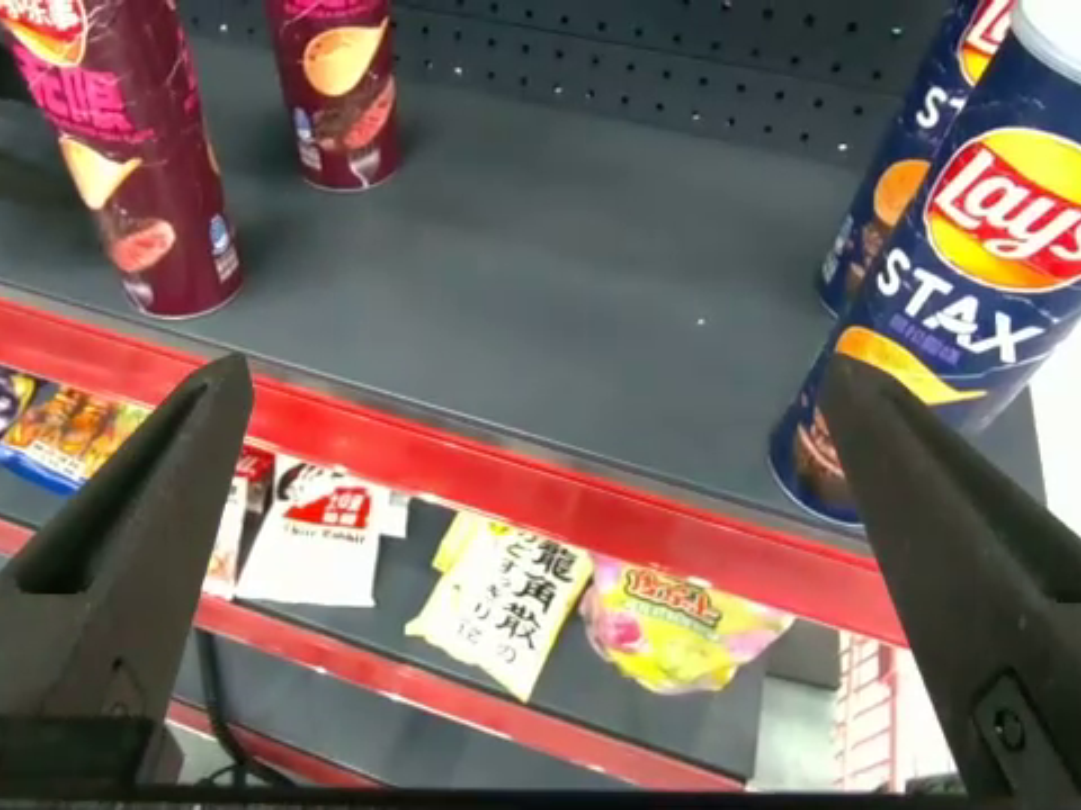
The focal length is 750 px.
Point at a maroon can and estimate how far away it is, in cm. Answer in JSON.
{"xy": [100, 48], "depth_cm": 27.9}
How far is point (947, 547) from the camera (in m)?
0.093
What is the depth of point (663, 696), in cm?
67.7
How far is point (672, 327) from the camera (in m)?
0.397
